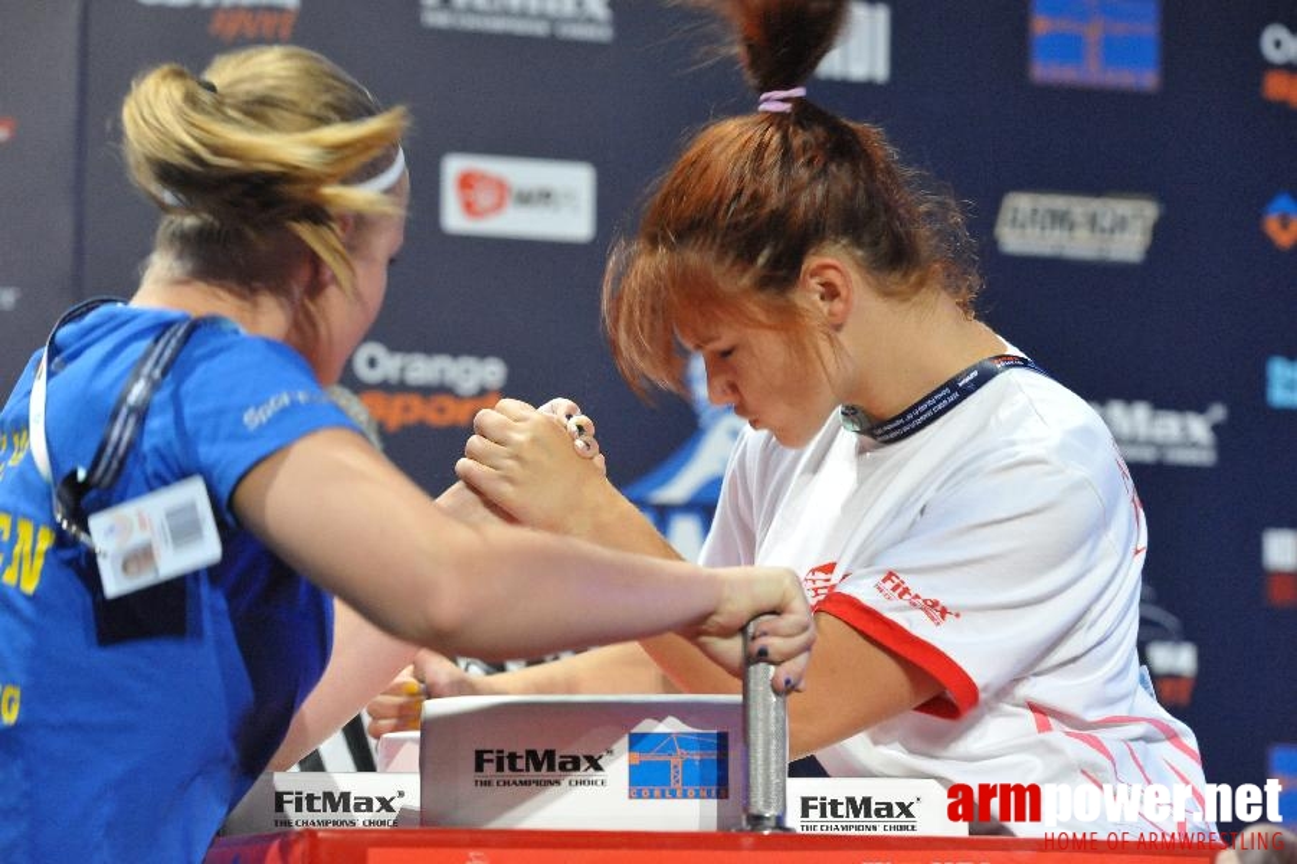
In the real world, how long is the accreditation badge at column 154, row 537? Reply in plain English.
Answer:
About 8 centimeters, I think.
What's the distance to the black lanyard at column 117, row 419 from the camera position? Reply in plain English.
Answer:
Somewhere near 164 centimeters.
